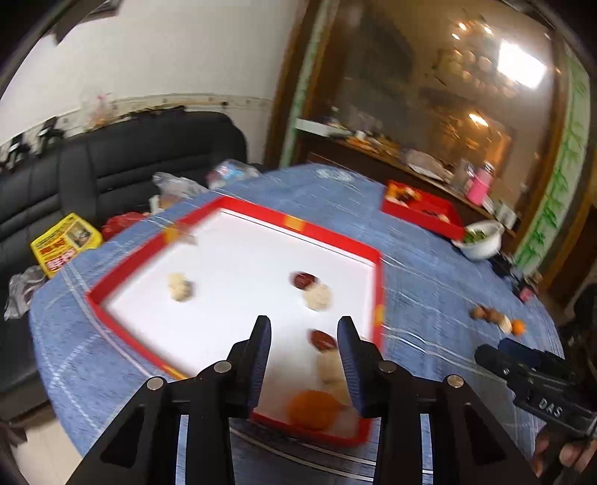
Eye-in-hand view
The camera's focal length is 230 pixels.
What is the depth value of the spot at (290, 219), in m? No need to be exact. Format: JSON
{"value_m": 0.34}
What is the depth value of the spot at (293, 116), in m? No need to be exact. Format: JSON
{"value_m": 1.27}
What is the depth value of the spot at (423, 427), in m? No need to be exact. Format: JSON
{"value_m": 0.15}
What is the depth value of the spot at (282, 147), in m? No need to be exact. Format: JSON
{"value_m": 1.41}
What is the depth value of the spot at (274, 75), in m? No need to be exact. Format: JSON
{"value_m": 1.26}
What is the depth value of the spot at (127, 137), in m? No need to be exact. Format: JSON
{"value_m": 0.70}
